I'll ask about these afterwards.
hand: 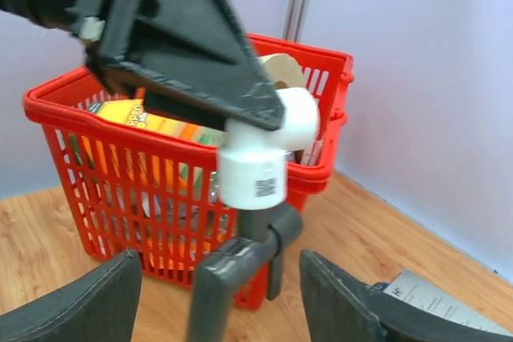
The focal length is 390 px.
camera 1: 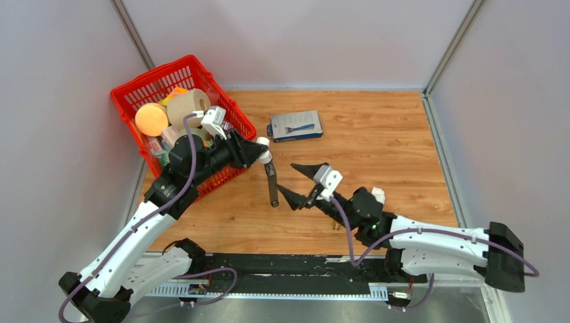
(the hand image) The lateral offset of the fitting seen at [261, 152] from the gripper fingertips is 2.5cm to the right.
